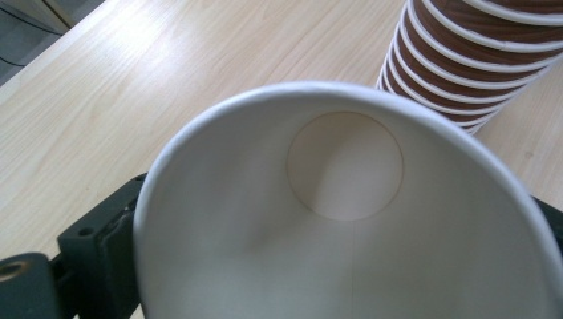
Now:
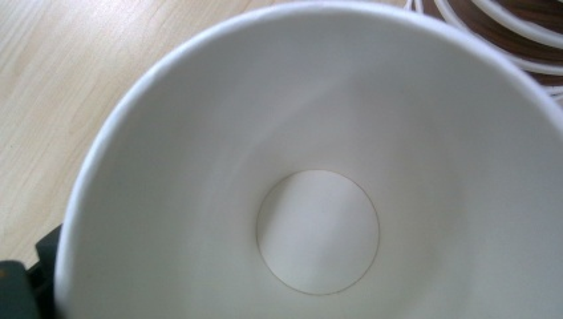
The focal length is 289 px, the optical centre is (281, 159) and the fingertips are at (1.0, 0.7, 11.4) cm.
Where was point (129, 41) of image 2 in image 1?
[179, 95]
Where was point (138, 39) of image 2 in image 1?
[185, 93]
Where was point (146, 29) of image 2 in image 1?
[190, 89]
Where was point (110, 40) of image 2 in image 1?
[165, 95]
